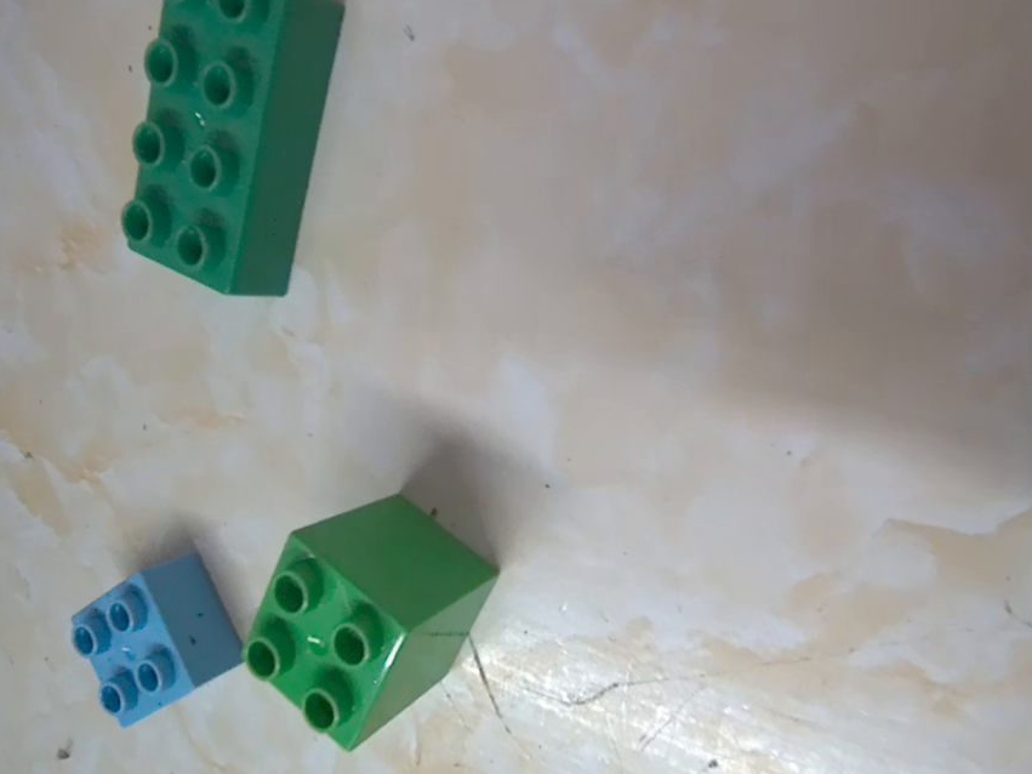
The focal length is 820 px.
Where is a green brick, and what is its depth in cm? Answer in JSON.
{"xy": [247, 34], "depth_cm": 17.2}
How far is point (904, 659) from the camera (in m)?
0.163
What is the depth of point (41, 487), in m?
0.244
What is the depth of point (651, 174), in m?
0.165
